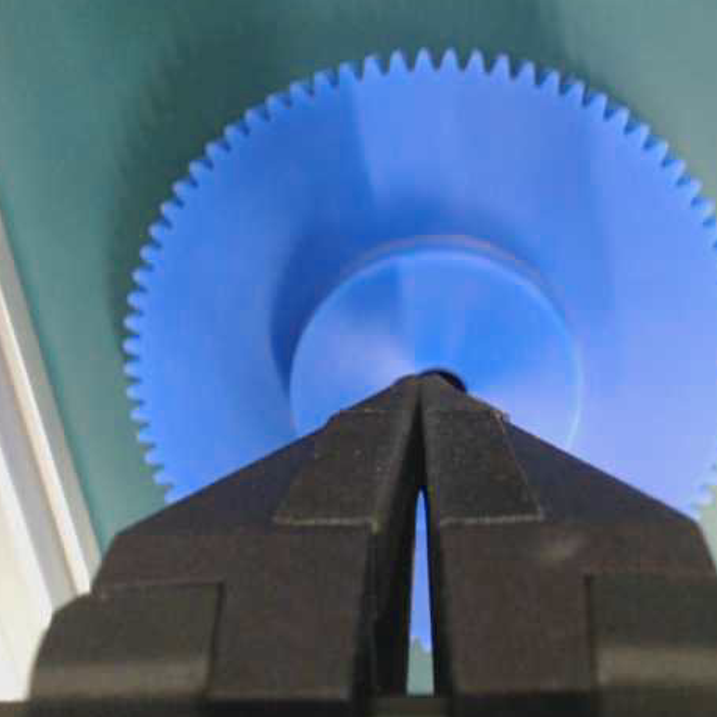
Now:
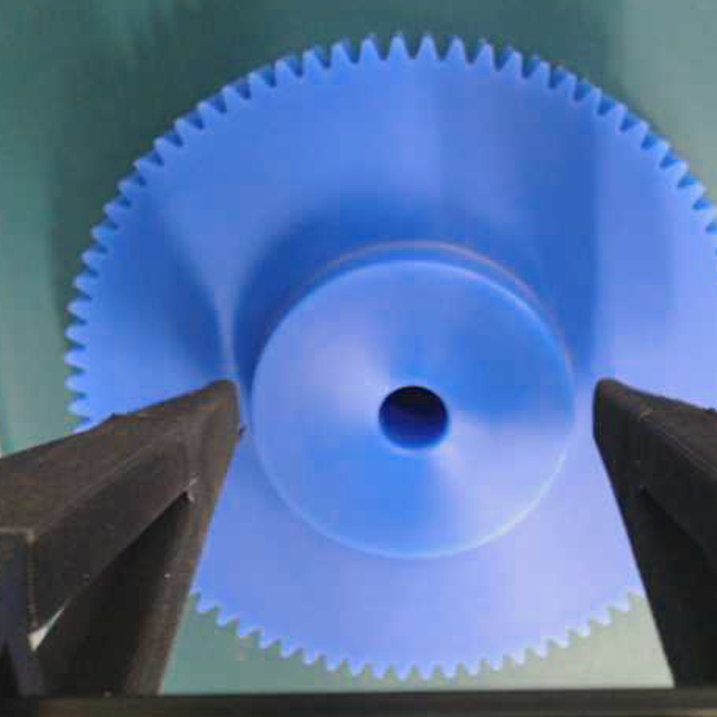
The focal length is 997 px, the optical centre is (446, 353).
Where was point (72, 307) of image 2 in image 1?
[127, 323]
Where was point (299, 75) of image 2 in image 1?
[311, 97]
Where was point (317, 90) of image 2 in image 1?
[327, 108]
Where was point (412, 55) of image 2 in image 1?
[410, 69]
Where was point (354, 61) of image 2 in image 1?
[359, 79]
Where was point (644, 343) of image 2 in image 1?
[644, 313]
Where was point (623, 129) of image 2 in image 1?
[607, 117]
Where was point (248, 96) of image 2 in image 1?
[268, 119]
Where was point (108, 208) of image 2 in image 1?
[153, 230]
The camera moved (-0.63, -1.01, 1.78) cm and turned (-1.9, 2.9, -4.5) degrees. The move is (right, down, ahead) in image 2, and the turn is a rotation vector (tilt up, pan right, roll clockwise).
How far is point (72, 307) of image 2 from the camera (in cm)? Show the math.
Match in image 1: (127, 323)
Lens distortion: small
With the camera's turn undone = (127, 323) rotated by (1.9, -2.9, 4.5) degrees = (74, 262)
Parallax in y = 262 − 307 = -45 px
Pixels from centre = 262 − 353 = -91 px
Depth = (focal length × move down − pixels from centre × move ahead) / parallax = (997 × (-1.01) − (-91) × 1.78) / (-45) = (-1006.97 − (-161.98)) / (-45) = -844.99 / (-45) = 18.8 cm
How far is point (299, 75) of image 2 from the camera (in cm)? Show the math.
Match in image 1: (311, 97)
Lens distortion: small
With the camera's turn undone = (311, 97) rotated by (1.9, -2.9, 4.5) degrees = (280, 47)
Parallax in y = 47 − 75 = -28 px
Pixels from centre = 47 − 353 = -306 px
Depth = (focal length × move down − pixels from centre × move ahead) / parallax = (997 × (-1.01) − (-306) × 1.78) / (-28) = (-1006.97 − (-544.68)) / (-28) = -462.29 / (-28) = 16.5 cm
